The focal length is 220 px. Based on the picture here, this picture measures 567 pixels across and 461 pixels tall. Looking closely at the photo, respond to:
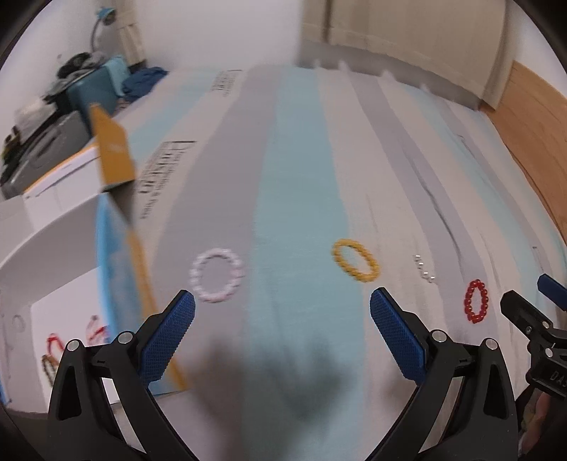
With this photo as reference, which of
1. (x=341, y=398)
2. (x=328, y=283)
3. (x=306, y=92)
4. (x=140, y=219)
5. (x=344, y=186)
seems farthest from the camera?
(x=306, y=92)

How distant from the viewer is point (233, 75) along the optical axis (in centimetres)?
72.3

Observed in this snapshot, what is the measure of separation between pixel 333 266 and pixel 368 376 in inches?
5.96

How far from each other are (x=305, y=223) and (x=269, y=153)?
0.196 metres

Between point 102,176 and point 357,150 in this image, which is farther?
point 357,150

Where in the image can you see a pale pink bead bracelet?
[217, 276]

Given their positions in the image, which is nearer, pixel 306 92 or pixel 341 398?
pixel 341 398

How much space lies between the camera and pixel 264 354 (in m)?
0.215

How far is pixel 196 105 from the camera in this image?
60.1 cm

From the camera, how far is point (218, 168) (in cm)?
39.7

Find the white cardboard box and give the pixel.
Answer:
(42,255)

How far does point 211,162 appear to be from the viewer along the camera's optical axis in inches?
16.09

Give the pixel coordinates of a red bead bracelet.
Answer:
[476,301]

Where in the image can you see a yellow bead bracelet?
(355, 259)

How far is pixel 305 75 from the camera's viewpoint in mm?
745

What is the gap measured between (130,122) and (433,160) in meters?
0.982

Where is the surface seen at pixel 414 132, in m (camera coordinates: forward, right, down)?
(0.563, 0.433, -0.331)

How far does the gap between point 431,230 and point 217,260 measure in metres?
0.361

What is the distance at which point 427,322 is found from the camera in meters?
0.234

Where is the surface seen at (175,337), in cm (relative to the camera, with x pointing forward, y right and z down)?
(8.2, -4.8, 4.7)

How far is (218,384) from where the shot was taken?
191mm
